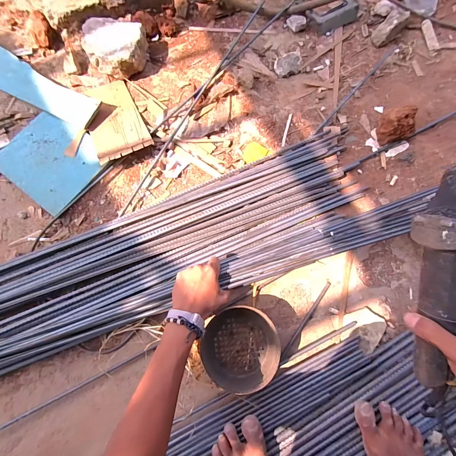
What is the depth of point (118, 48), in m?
0.62
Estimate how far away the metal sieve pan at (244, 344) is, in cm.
48.1
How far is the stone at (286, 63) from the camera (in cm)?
66.5
